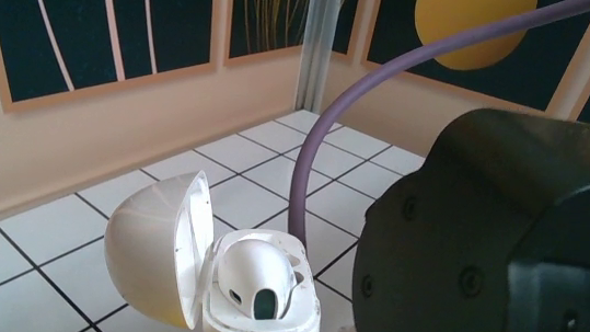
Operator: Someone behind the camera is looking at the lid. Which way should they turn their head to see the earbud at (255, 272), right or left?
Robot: right
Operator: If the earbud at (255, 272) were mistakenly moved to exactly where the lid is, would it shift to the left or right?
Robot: left
